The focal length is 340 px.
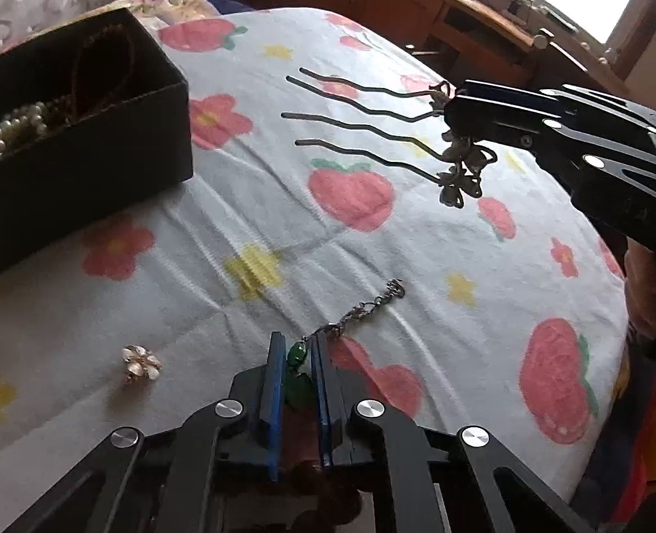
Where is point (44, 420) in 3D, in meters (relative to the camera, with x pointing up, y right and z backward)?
(-0.061, -0.107, -0.085)

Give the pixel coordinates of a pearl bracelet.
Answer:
(8,143)

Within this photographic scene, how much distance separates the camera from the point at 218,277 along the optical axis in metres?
0.136

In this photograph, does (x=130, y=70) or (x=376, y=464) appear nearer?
(x=376, y=464)

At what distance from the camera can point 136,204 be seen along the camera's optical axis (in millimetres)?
141

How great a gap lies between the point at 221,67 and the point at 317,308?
0.195 m

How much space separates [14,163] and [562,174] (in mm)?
196

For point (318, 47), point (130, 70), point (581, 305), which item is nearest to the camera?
point (130, 70)

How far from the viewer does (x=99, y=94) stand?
159 mm

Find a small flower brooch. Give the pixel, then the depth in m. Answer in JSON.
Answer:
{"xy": [141, 362], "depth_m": 0.105}

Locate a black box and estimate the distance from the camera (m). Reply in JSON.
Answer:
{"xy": [52, 143], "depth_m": 0.083}

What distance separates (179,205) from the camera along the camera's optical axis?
0.147 metres

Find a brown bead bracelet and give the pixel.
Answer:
(311, 518)

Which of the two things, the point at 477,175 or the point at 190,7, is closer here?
the point at 477,175

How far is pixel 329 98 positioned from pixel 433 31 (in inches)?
44.19

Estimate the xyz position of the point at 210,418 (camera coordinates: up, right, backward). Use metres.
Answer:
(-0.037, -0.028, -0.073)

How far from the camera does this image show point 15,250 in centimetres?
10.2

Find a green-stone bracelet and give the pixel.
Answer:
[298, 383]

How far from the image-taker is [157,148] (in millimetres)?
122

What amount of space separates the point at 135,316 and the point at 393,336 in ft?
0.357

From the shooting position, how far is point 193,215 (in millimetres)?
147

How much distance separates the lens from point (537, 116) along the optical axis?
0.351ft
